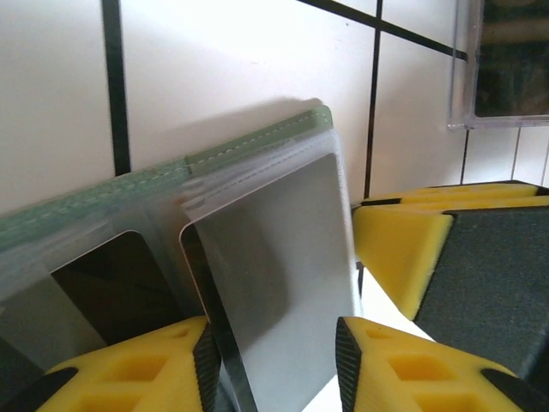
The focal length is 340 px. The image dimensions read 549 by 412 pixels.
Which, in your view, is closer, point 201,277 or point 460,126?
point 201,277

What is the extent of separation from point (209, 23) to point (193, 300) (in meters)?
0.075

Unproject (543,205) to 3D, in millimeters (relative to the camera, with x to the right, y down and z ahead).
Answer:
(78, -1, 97)

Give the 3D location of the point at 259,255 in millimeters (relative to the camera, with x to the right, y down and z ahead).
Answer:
(-4, 13, 93)

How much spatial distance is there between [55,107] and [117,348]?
0.052 m

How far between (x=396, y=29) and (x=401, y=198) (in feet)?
0.232

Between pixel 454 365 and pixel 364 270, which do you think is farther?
pixel 364 270

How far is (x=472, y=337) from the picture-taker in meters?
0.099

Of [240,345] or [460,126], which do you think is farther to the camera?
[460,126]

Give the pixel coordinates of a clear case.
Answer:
[506, 60]

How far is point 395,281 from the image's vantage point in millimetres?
108

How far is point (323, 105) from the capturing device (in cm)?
12.0

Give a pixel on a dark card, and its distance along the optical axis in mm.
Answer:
(106, 283), 81 mm

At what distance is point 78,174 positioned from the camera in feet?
0.245

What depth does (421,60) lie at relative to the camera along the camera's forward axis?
156mm

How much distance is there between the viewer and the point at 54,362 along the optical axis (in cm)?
7.7

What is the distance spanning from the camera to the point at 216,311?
0.087m

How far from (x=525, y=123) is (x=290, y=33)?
13.9 cm

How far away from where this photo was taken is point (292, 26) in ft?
0.345

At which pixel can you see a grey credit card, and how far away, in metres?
[274,257], 0.097 metres
